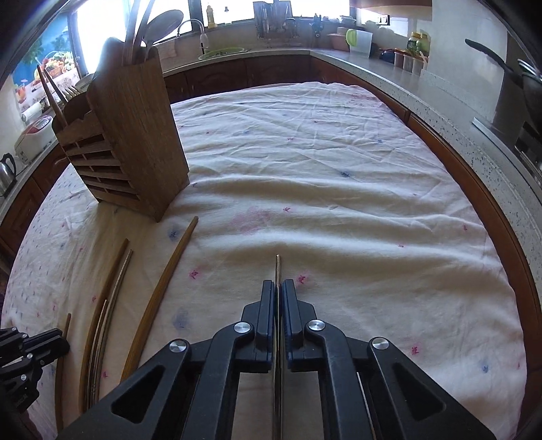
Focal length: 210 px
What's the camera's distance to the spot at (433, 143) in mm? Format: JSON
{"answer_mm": 226}

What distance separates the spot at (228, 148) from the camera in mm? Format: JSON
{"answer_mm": 227}

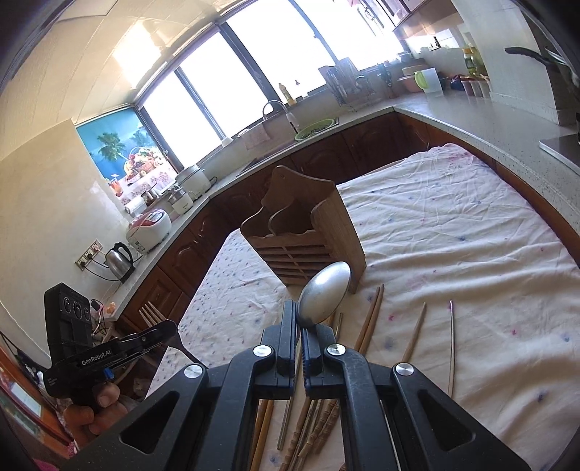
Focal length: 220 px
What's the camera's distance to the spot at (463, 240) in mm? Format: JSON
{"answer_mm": 252}

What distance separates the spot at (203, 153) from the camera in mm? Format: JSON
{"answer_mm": 2091}

